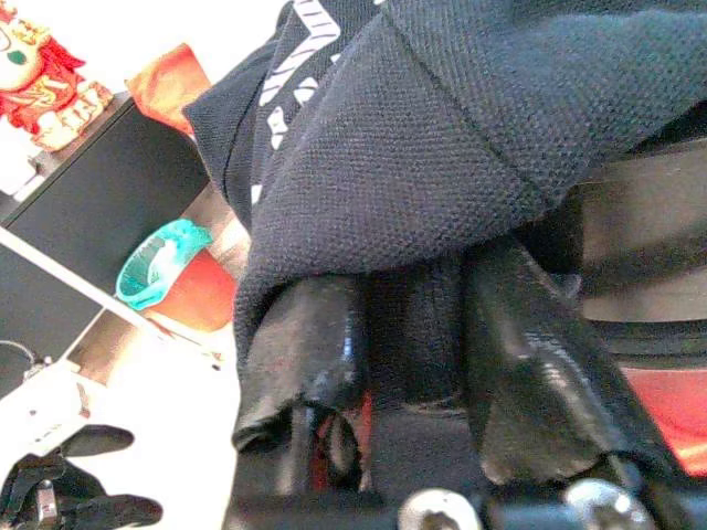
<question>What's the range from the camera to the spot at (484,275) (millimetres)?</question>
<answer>67 mm</answer>
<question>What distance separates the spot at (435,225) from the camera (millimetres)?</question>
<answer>65 mm</answer>
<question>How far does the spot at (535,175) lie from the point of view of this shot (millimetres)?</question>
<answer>61 mm</answer>
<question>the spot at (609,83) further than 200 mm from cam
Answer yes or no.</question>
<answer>No</answer>
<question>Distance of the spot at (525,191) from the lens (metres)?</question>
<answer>0.062 m</answer>
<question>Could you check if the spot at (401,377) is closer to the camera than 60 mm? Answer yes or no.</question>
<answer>No</answer>
